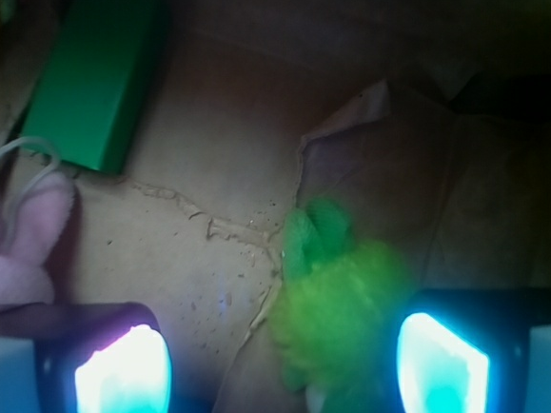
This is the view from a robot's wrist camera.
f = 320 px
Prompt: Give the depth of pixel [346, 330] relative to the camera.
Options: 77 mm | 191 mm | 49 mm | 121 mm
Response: 77 mm

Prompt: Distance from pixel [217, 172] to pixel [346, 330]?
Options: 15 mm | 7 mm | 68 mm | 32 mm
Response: 68 mm

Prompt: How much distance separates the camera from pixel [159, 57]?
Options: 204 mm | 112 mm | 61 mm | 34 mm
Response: 112 mm

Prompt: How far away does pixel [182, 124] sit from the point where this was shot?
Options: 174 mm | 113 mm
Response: 113 mm

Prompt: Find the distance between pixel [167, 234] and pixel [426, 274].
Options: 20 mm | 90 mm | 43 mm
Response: 90 mm

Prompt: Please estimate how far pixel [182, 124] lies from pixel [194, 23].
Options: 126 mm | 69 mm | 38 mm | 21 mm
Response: 38 mm

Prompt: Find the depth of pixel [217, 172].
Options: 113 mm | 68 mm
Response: 113 mm

